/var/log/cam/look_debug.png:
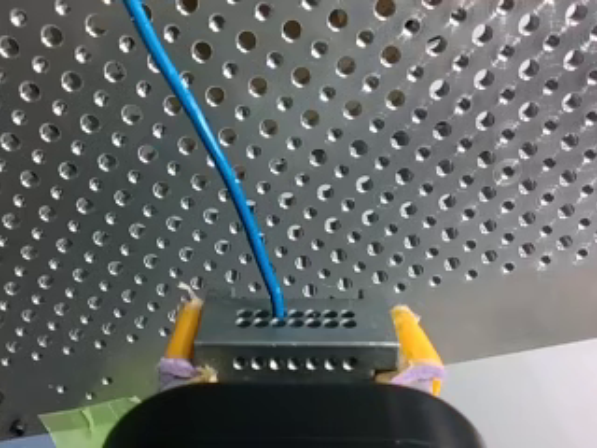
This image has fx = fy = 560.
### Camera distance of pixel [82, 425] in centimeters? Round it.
36

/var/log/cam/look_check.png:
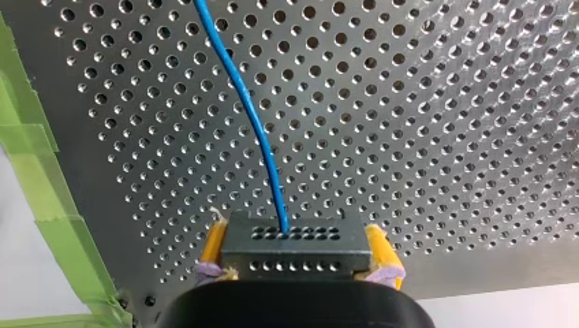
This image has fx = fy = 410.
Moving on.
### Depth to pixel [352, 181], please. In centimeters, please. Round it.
35

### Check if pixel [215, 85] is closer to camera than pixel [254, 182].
Yes

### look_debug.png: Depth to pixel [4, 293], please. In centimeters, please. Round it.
31

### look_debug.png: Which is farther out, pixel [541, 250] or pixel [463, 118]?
pixel [541, 250]

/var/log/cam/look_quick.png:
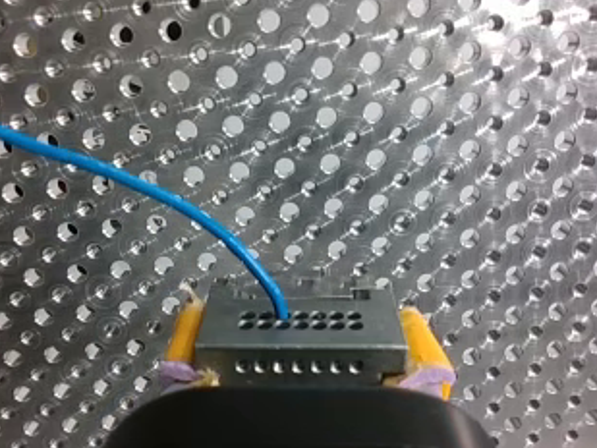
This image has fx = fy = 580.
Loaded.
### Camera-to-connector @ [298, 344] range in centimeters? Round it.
12

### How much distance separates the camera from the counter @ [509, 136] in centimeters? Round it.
24

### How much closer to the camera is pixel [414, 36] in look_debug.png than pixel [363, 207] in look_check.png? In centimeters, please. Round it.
12

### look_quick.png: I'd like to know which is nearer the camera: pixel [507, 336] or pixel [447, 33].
pixel [447, 33]

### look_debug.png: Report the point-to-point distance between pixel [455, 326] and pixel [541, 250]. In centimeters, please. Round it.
7

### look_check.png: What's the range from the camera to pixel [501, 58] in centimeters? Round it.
29

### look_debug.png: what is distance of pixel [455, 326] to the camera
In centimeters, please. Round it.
33

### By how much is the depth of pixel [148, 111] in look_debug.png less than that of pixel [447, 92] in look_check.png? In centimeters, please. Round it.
5

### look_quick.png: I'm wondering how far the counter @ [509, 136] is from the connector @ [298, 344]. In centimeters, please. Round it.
17

